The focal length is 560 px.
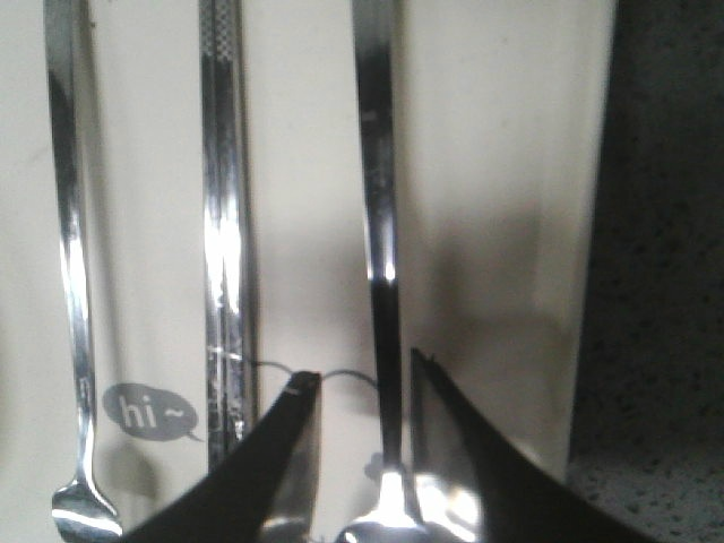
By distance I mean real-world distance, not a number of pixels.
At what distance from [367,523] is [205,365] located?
0.195ft

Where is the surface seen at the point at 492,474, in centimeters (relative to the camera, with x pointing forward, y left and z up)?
(7.8, -1.9, -3.0)

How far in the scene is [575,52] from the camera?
105mm

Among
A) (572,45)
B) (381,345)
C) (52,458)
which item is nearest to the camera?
(572,45)

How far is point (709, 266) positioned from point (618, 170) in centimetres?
2.6

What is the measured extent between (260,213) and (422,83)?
0.161ft

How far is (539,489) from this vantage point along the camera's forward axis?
0.07 m

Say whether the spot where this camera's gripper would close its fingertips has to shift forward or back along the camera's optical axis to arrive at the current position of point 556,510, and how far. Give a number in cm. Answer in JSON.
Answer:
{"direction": "back", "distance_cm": 5.1}

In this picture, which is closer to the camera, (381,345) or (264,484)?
(264,484)

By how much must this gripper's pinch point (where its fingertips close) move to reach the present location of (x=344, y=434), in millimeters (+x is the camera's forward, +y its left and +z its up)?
(28, 7, -14)

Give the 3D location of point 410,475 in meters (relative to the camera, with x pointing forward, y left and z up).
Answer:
(0.138, -0.013, -0.053)

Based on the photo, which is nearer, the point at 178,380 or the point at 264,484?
the point at 264,484

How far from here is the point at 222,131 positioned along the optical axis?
0.434 feet

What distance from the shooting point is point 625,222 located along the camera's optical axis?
0.11 meters

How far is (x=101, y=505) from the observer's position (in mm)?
159

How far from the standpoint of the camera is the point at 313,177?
0.423 ft

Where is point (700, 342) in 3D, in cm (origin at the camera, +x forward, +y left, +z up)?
(11.5, -7.0, -1.7)

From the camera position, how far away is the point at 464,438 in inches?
3.62

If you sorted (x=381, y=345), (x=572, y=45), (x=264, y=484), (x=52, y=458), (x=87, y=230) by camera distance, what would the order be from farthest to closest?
(x=52, y=458)
(x=87, y=230)
(x=381, y=345)
(x=572, y=45)
(x=264, y=484)

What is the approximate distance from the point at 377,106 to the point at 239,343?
71 millimetres

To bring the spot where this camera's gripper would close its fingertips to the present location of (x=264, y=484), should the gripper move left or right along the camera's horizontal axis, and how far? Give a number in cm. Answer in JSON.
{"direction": "left", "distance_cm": 1.7}

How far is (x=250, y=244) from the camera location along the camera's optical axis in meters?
0.14

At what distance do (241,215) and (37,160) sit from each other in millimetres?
62

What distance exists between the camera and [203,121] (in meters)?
0.13

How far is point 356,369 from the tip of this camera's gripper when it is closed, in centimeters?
2.3

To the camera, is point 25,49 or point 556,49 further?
point 25,49

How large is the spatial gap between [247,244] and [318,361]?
0.114 ft
